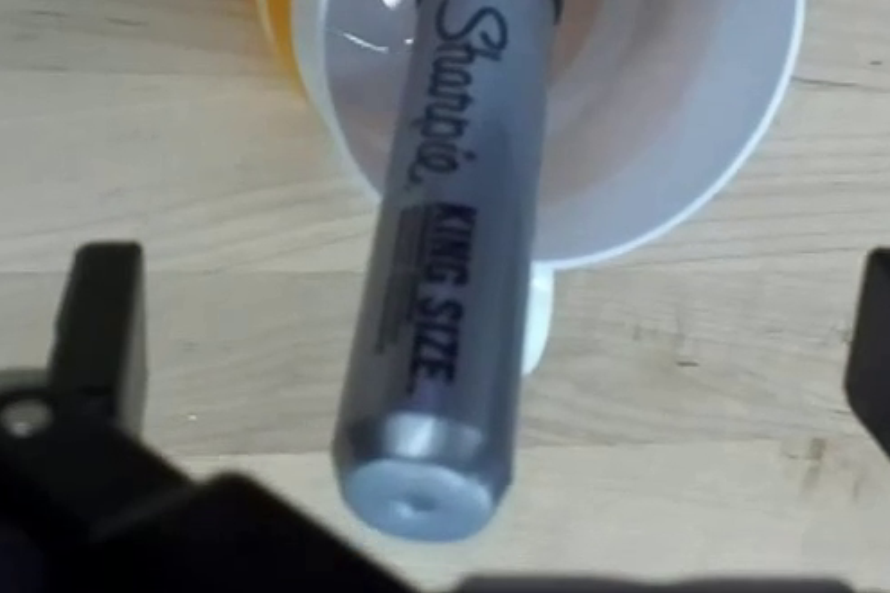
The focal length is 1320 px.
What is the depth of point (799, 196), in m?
0.293
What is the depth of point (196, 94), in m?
0.263
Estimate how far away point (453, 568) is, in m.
0.305
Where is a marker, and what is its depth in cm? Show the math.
Location: (445, 173)
Opposite edges: (389, 157), (540, 180)
Span in the image = √((540 - 389)² + (180 - 157)²) = 153 px
Actual span ≈ 2.0 cm
Distance = focal length · actual span / span in the image = 1320 · 2.0 / 153 = 17.3 cm
